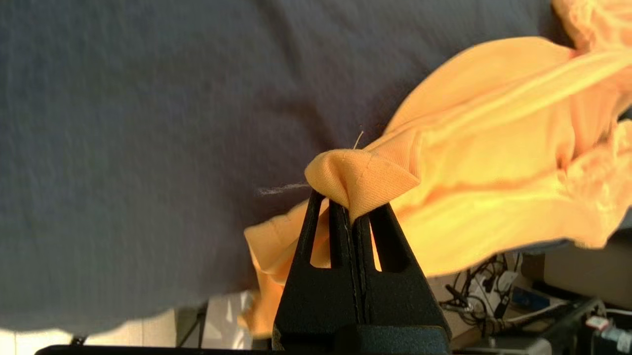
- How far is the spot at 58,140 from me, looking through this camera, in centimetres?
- roughly 13.3 centimetres
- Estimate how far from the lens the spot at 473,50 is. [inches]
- roughly 9.0 inches
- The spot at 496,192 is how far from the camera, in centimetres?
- roughly 28.2 centimetres
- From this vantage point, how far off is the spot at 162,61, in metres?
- roughly 0.143 metres
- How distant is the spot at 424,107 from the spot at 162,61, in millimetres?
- roughly 159 millimetres
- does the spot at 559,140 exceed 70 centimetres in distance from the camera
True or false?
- false
